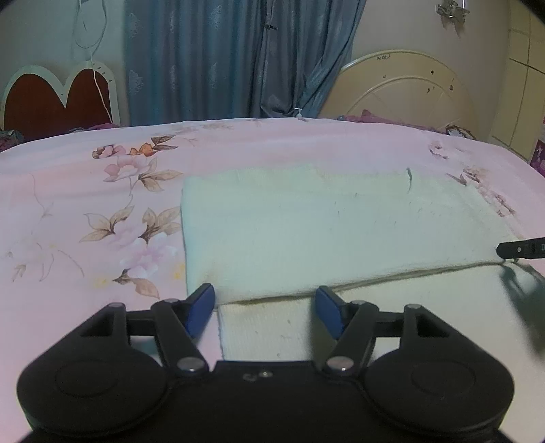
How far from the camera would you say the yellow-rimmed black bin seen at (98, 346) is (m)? I can't spot any yellow-rimmed black bin.
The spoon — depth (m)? I can't answer that: there isn't a spoon in the photo.
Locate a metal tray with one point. There isn't a metal tray in this view.
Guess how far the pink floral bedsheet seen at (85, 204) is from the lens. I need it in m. 0.222 m.
